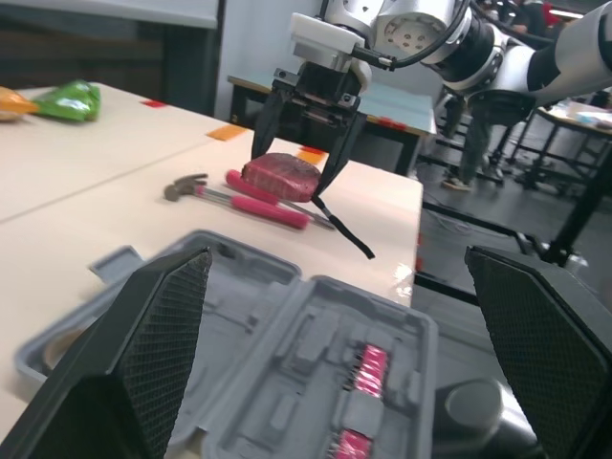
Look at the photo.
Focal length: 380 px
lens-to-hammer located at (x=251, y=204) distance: 46 cm
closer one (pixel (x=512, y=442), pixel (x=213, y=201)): Pixel (x=512, y=442)
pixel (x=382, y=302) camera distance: 33 cm
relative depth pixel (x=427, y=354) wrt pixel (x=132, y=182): -19 cm
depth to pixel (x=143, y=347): 6 cm
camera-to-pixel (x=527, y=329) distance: 7 cm
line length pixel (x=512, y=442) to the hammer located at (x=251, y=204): 36 cm
